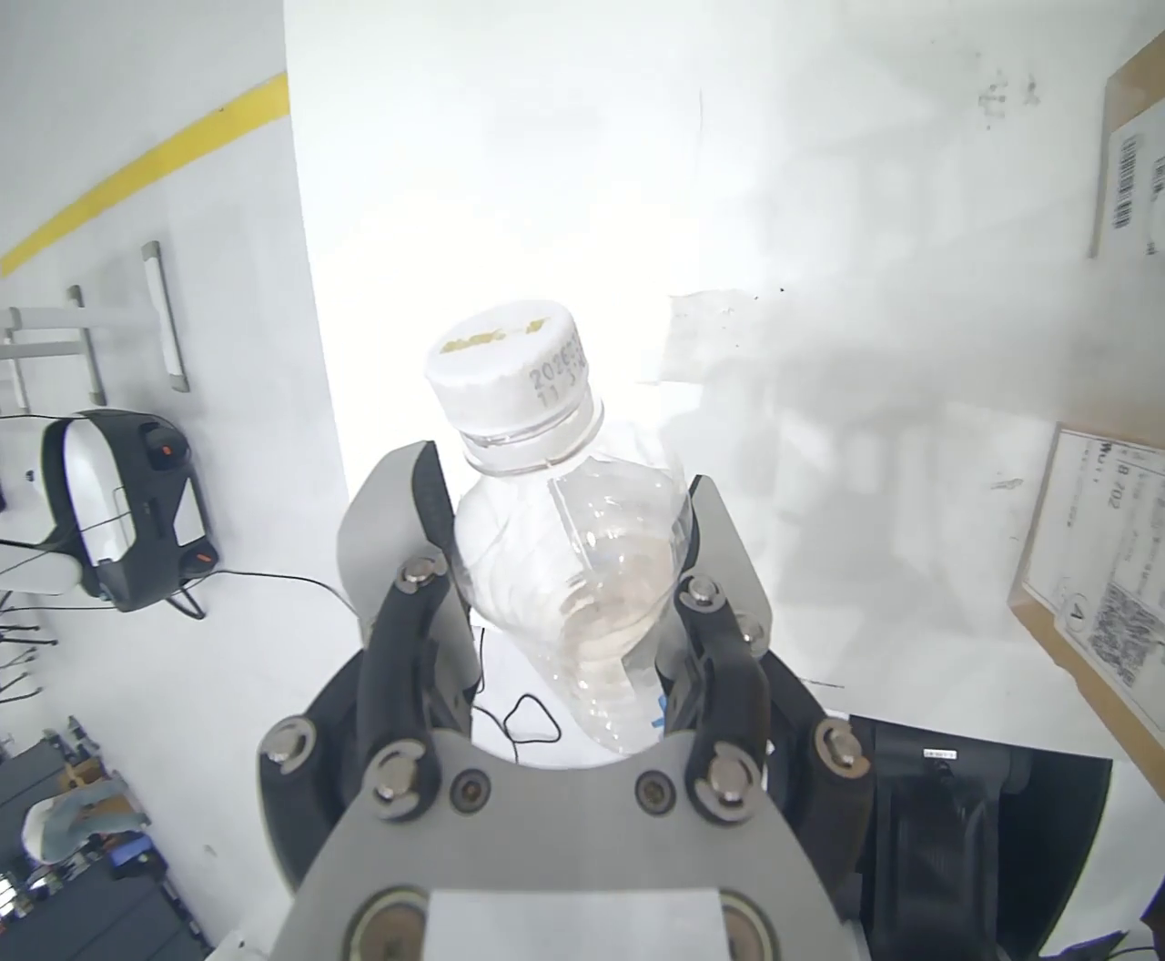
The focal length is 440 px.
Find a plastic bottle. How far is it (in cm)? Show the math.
Location: (572, 529)
Edge pixels: (456, 544), (690, 511)
Size in the image = sqrt((690 - 456)^2 + (544 - 511)^2) = 236 px
Physical size: about 6.1 cm
Depth = focal length * physical size / size in the image = 440 * 6.1 / 236 = 11.4 cm
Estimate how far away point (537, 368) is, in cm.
8.9
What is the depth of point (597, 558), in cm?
10.5
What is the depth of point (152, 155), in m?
1.190
